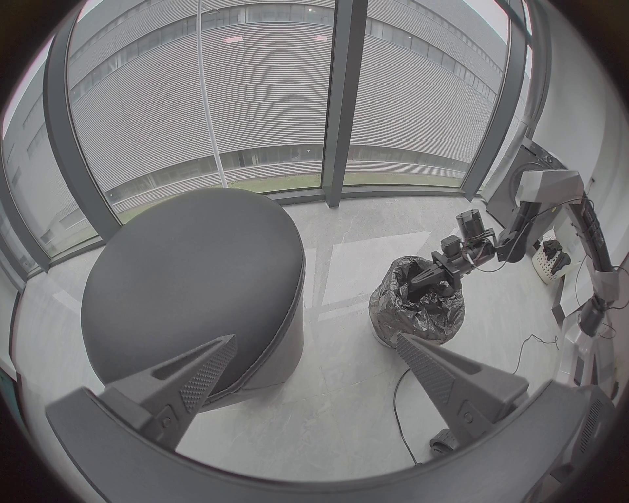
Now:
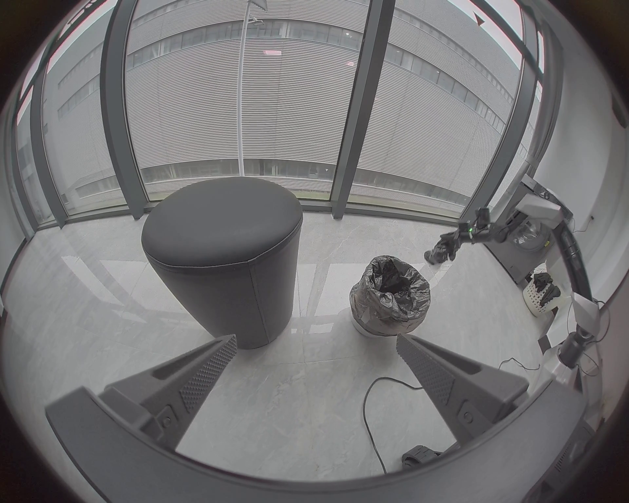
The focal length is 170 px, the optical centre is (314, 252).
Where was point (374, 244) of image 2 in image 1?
[380, 231]
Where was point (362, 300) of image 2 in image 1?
[389, 322]
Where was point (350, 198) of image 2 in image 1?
[344, 182]
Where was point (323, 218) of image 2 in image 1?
[318, 209]
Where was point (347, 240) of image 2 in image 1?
[349, 233]
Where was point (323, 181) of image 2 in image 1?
[308, 163]
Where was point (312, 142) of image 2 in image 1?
[291, 122]
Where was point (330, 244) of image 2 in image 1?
[331, 240]
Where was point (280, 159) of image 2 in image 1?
[259, 147]
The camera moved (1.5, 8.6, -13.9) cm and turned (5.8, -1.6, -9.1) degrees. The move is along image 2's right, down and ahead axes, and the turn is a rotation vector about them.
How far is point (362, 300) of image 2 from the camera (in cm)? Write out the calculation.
In image 1: (389, 322)
Lens distortion: too large to triangulate
Depth ≈ 48.3 cm
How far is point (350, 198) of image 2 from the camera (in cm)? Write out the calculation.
In image 1: (344, 182)
Lens distortion: small
Corrected for the turn = (344, 182) rotated by (-5.8, 1.6, 9.1) degrees = (357, 207)
Disparity in y = 207 − 198 = 9 px, too small to triangulate
Depth ≈ 121.0 cm
